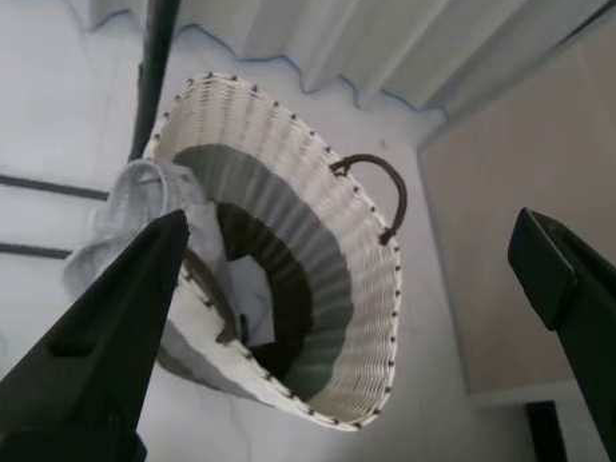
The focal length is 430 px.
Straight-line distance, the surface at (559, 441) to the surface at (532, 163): 77.3 cm.
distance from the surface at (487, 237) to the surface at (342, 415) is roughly 78.9 cm
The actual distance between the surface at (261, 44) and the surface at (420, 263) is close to 79.7 cm.
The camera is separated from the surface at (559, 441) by 116.4 cm.
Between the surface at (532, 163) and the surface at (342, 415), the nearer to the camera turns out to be the surface at (342, 415).
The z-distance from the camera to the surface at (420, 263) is 128.8 cm.
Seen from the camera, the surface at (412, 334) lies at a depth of 117.2 cm.
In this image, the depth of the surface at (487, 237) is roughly 117.9 cm.
